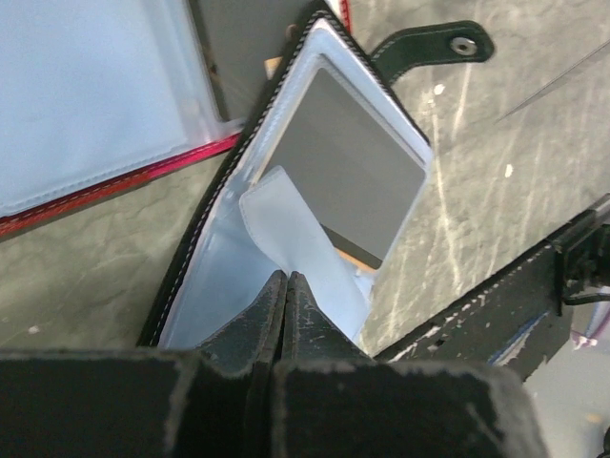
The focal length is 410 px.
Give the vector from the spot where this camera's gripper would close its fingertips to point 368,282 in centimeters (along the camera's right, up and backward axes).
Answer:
(3.5, -0.7, -4.4)

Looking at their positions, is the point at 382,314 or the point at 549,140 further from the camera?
the point at 549,140

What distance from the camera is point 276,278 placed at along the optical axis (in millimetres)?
133

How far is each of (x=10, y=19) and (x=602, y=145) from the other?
517 mm

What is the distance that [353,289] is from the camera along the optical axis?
7.26 inches

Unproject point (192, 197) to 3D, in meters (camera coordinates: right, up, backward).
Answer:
(-0.039, 0.011, -0.142)

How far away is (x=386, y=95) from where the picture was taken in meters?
0.174

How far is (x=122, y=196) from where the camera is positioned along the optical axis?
0.416 feet

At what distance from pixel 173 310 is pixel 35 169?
0.060 meters

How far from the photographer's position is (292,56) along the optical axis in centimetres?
14.5

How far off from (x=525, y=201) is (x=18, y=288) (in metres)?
0.330

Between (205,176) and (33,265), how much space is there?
0.058m

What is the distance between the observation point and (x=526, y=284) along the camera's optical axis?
1.126 ft

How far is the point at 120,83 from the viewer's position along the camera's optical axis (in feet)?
0.376

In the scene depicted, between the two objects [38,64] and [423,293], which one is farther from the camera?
[423,293]

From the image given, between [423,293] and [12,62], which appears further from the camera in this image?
[423,293]

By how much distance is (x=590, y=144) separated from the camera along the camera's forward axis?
406mm

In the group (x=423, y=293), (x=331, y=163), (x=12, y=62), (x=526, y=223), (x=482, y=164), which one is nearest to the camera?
(x=12, y=62)

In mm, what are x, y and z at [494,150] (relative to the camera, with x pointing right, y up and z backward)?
(129, 53, -278)

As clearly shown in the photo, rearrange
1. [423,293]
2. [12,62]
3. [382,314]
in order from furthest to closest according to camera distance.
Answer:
[423,293] → [382,314] → [12,62]

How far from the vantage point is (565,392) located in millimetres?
459

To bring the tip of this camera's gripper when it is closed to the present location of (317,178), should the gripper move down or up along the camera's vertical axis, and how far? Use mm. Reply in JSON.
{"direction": "up", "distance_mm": 38}

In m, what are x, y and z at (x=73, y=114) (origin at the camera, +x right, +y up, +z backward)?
(-0.061, 0.030, -0.108)

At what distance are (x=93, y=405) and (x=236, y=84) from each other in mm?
123

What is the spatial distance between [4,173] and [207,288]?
6.8 centimetres

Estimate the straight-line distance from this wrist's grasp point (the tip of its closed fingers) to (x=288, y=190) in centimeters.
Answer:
3.2

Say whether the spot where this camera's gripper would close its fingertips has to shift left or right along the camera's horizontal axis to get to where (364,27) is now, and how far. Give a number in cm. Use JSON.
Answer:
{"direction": "right", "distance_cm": 3.2}
